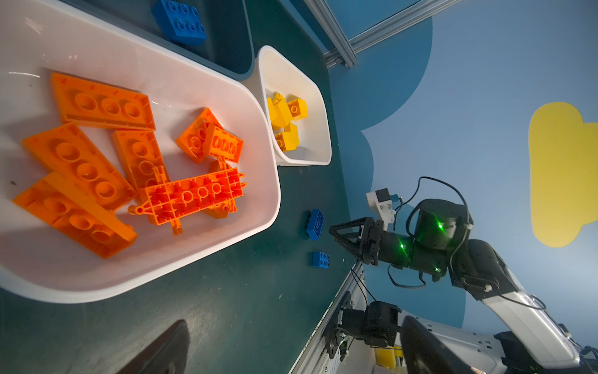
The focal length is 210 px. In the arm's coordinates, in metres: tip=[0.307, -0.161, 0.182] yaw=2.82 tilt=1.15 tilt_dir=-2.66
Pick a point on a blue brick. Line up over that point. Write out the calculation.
Blue brick: at (177, 17)
Where the gripper would land: (123, 298)
Gap right in the image ≈ -0.008 m (measured in the arm's xy plane; from this camera angle, the point appears right of the landing spot)
Gap up in the image ≈ 0.268 m
Image right, in the arm's axes = (cos(yaw), sin(yaw)) = (cos(2.82), sin(2.82)) = (-0.949, 0.316)
Image up, in the arm's axes = (-sin(yaw), cos(yaw)) = (-0.316, -0.949)
Move = gap right × image right + gap up × image up = -0.008 × (-0.949, 0.316) + 0.268 × (-0.316, -0.949) = (-0.077, -0.257) m
Target = tip + move = (0.307, -0.161) + (-0.077, -0.257) = (0.230, -0.418) m
Length of the move = √((-0.077)² + (-0.257)²) = 0.268 m
Already lined up (within 0.02 m)? 0.268 ≥ 0.02, so no
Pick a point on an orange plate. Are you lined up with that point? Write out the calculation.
Orange plate: at (102, 105)
Where the gripper would land: (123, 298)
Gap right in the image ≈ -0.046 m
Gap up in the image ≈ 0.145 m
Image right, in the arm's axes = (cos(yaw), sin(yaw)) = (cos(2.82), sin(2.82)) = (-0.949, 0.316)
Image up, in the arm's axes = (-sin(yaw), cos(yaw)) = (-0.316, -0.949)
Move = gap right × image right + gap up × image up = -0.046 × (-0.949, 0.316) + 0.145 × (-0.316, -0.949) = (-0.002, -0.152) m
Target = tip + move = (0.307, -0.161) + (-0.002, -0.152) = (0.305, -0.313) m
Length of the move = √((-0.002)² + (-0.152)²) = 0.152 m
Lined up (within 0.02 m)? 0.152 ≥ 0.02, so no
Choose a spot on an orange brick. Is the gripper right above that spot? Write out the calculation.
Orange brick: at (53, 200)
Where the gripper would land: (123, 298)
Gap right in the image ≈ -0.058 m
Gap up in the image ≈ 0.066 m
Image right, in the arm's axes = (cos(yaw), sin(yaw)) = (cos(2.82), sin(2.82)) = (-0.949, 0.316)
Image up, in the arm's axes = (-sin(yaw), cos(yaw)) = (-0.316, -0.949)
Move = gap right × image right + gap up × image up = -0.058 × (-0.949, 0.316) + 0.066 × (-0.316, -0.949) = (0.034, -0.081) m
Target = tip + move = (0.307, -0.161) + (0.034, -0.081) = (0.341, -0.242) m
Length of the move = √(0.034² + (-0.081)²) = 0.088 m
Lined up (within 0.02 m)? 0.088 ≥ 0.02, so no
